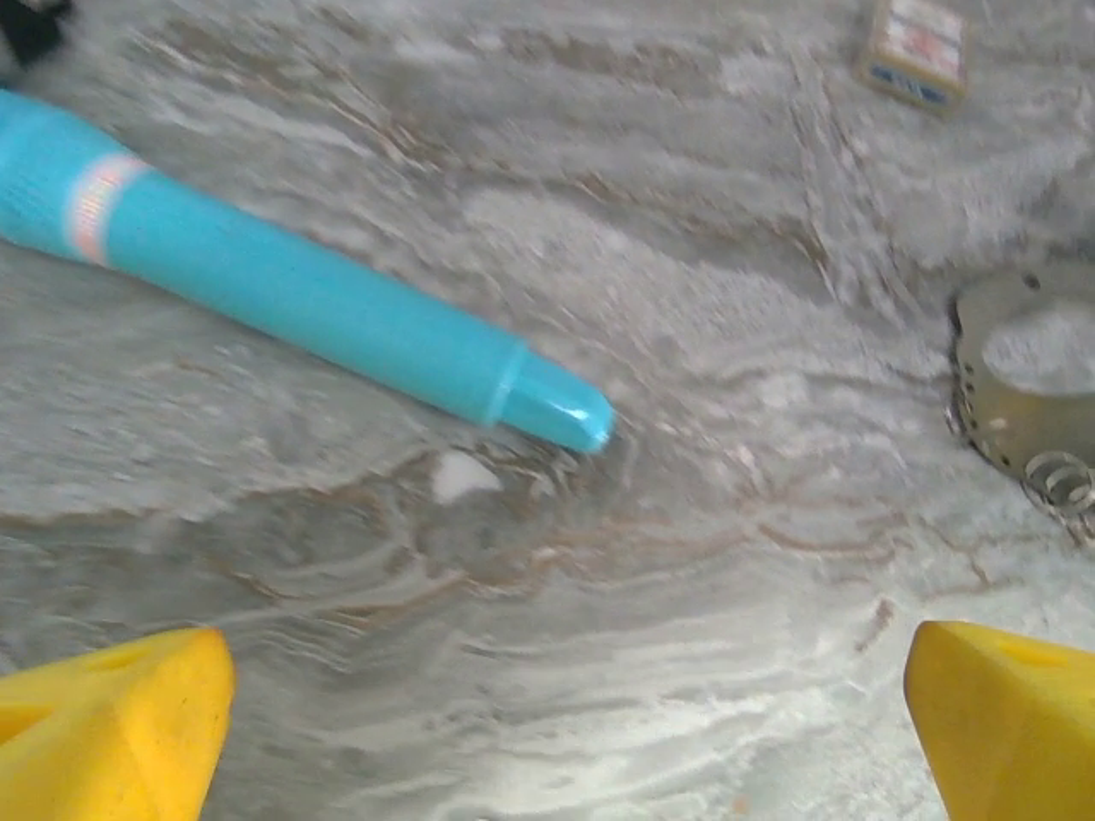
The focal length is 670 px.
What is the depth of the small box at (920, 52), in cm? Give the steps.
Real size ≈ 5.9 cm
Opposite edges: (869, 38), (964, 65)
Size in pixels = sqrt((964 - 869)^2 + (65 - 38)^2) = 99 px
Distance = focal length * real size / size in pixels = 670 * 5.9 / 99 = 39.9 cm
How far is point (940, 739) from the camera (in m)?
0.09
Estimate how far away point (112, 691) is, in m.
0.07
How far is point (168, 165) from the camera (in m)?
0.26
